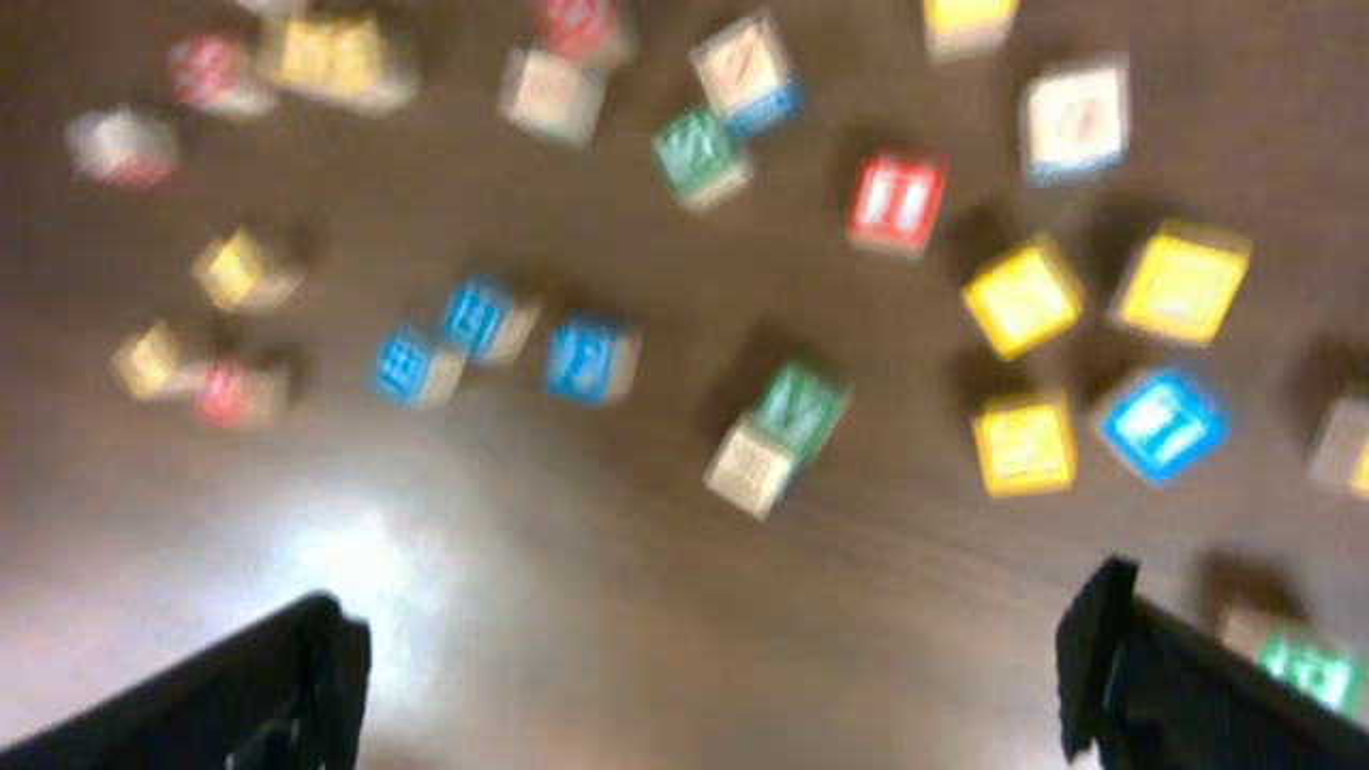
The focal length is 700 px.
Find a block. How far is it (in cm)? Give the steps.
Pixel: (1023, 296)
Edge pixels: (1001, 260), (1051, 337)
Span in pixels = √((1051 - 1001)² + (337 - 260)²) = 92 px
Real span ≈ 3.5 cm
Depth = focal length × real span / span in pixels = 700 × 3.5 / 92 = 26.6 cm
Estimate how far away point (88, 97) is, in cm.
48.2
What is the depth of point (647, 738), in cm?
36.9
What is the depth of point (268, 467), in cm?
44.7
